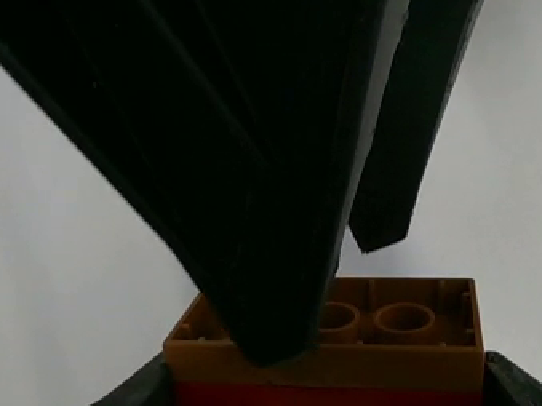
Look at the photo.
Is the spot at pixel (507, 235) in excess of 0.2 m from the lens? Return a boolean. True
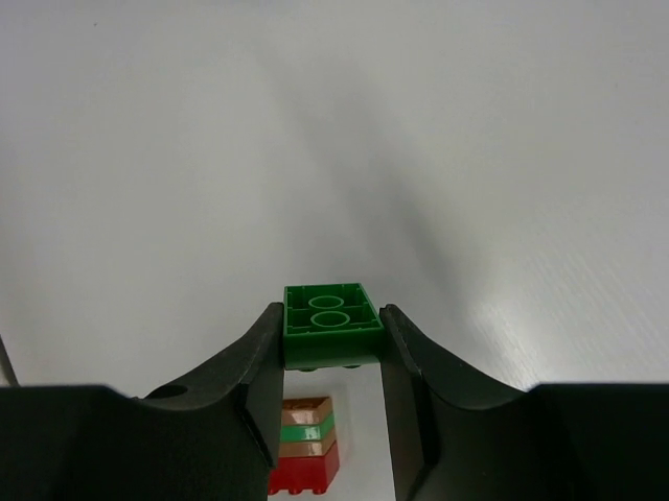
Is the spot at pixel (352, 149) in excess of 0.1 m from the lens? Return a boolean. True
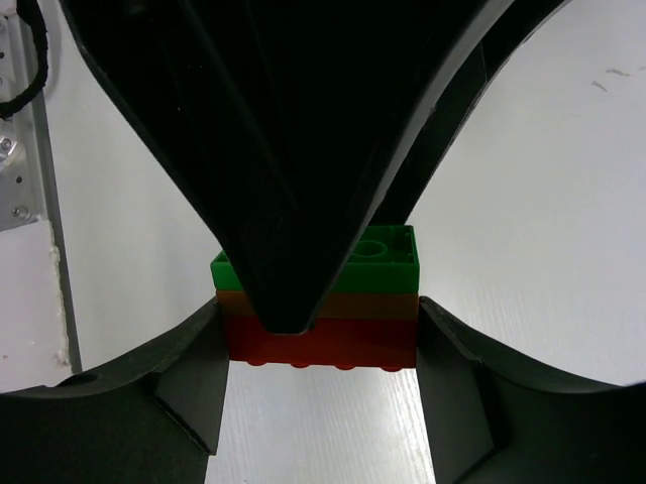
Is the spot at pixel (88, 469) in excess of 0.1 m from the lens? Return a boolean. False
